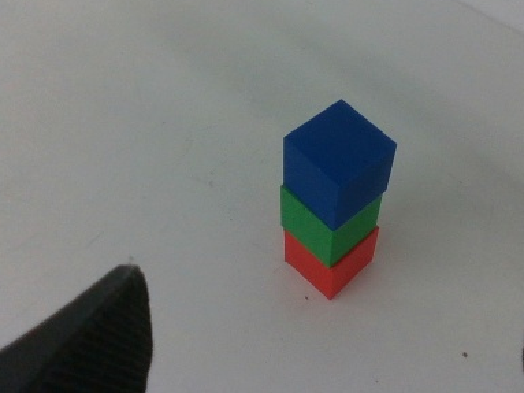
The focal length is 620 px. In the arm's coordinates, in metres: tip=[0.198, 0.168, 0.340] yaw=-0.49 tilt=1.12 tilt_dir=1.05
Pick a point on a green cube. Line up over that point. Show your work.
Green cube: pixel (327, 244)
Going straight down, the gripper lands: below the image
Offset right in the image ≈ 0.021 m
Offset up in the image ≈ 0.184 m
Image right, in the arm's axes = (cos(yaw), sin(yaw)) = (cos(-0.49), sin(-0.49)) = (0.882, -0.471)
Image up, in the arm's axes = (-sin(yaw), cos(yaw)) = (0.471, 0.882)
Move = offset right × image right + offset up × image up = 0.021 × (0.882, -0.471) + 0.184 × (0.471, 0.882) = (0.105, 0.152) m
New position = tip + move = (0.198, 0.168) + (0.105, 0.152) = (0.303, 0.320) m
Length of the move = √(0.105² + 0.152²) = 0.185 m
Lined up to begin with (within 0.02 m)? 0.185 ≥ 0.02, so no
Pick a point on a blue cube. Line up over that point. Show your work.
Blue cube: pixel (339, 151)
Going straight down, the gripper lands: below the image
Offset right in the image ≈ 0.023 m
Offset up in the image ≈ 0.199 m
Image right, in the arm's axes = (cos(yaw), sin(yaw)) = (cos(-0.49), sin(-0.49)) = (0.882, -0.471)
Image up, in the arm's axes = (-sin(yaw), cos(yaw)) = (0.471, 0.882)
Move = offset right × image right + offset up × image up = 0.023 × (0.882, -0.471) + 0.199 × (0.471, 0.882) = (0.114, 0.165) m
New position = tip + move = (0.198, 0.168) + (0.114, 0.165) = (0.312, 0.333) m
Length of the move = √(0.114² + 0.165²) = 0.201 m
Lined up to begin with (within 0.02 m)? 0.201 ≥ 0.02, so no
